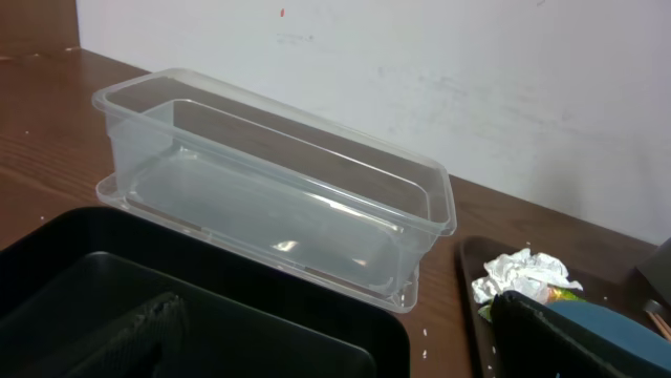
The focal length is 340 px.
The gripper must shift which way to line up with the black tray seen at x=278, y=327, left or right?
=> Left.
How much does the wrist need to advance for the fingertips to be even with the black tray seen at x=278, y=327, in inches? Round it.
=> About 5 in.
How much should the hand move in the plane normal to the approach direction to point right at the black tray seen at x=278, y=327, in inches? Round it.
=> Left by 2 in and down by 6 in.
